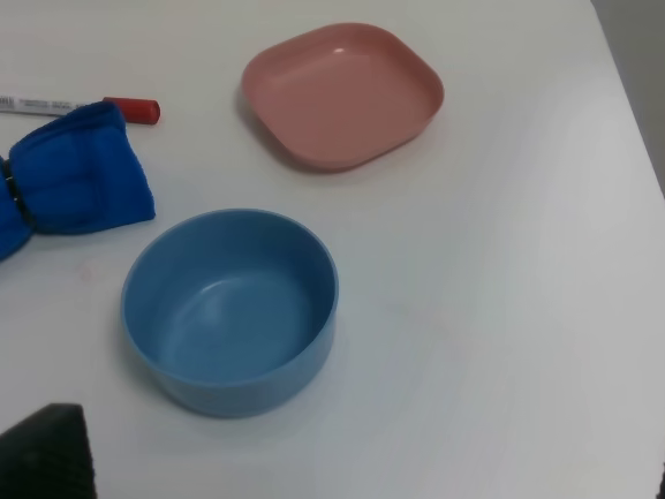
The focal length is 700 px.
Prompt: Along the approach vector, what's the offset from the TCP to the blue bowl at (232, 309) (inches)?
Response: ~11.0 in

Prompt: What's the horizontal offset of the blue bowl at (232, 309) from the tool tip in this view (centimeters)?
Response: left 7.6 cm

